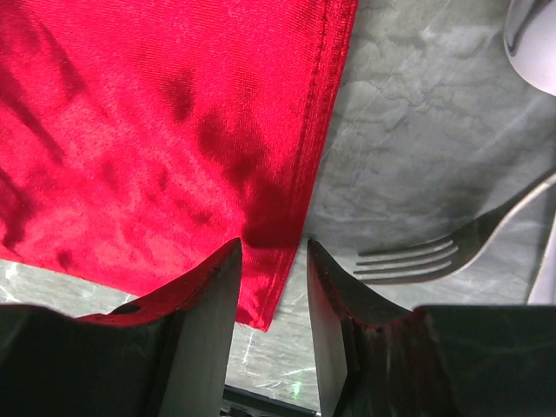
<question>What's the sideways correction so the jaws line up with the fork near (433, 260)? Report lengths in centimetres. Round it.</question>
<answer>6 to the right</answer>
